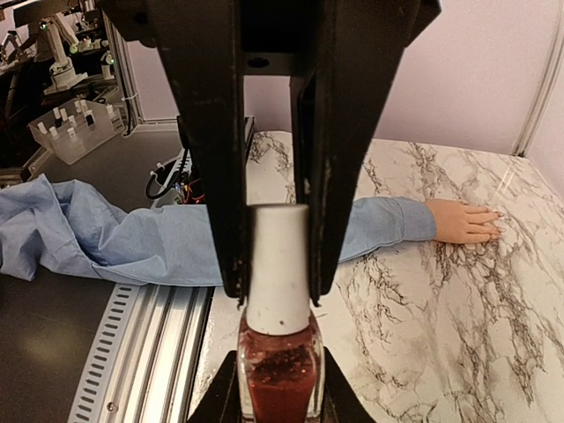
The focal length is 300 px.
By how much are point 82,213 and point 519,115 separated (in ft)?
3.145

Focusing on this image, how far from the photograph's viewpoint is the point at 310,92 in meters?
0.084

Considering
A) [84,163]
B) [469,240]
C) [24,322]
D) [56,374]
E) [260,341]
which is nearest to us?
[260,341]

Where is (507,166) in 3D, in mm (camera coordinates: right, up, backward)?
(541, 101, -557)

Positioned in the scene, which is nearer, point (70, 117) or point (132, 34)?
point (132, 34)

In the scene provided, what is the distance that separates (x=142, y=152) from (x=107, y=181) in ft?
0.353

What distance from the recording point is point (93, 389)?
252mm

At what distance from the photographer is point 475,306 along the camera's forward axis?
1.051 feet

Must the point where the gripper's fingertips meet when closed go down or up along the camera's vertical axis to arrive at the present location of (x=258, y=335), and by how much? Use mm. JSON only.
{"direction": "up", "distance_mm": 22}

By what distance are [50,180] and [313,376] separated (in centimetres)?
68.8

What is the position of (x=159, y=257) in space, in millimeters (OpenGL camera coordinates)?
(-134, -56, -337)

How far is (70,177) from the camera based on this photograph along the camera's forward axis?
535mm

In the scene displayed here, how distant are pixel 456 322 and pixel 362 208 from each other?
0.191 meters

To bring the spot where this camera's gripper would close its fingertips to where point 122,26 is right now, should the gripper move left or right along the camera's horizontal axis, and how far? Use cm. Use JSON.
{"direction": "left", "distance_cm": 4.8}

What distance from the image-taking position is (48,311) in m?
0.317

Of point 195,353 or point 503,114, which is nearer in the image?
point 195,353

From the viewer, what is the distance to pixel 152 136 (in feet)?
2.096

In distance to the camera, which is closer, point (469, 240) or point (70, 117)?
point (469, 240)

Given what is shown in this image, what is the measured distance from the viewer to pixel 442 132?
648 mm

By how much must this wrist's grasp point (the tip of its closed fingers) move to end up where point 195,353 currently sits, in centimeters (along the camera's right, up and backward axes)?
(-8.5, -10.2, -20.0)

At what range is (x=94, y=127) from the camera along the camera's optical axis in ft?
1.940

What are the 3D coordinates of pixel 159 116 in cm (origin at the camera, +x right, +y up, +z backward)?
(-28.0, 22.6, -68.4)

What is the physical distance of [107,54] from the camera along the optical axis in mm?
907

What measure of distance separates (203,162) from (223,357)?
11.31 inches

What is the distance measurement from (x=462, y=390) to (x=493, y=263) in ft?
0.687

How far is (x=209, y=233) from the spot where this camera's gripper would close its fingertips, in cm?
25.9

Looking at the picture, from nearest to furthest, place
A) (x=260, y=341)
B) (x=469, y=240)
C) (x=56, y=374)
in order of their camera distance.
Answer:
(x=260, y=341) → (x=56, y=374) → (x=469, y=240)
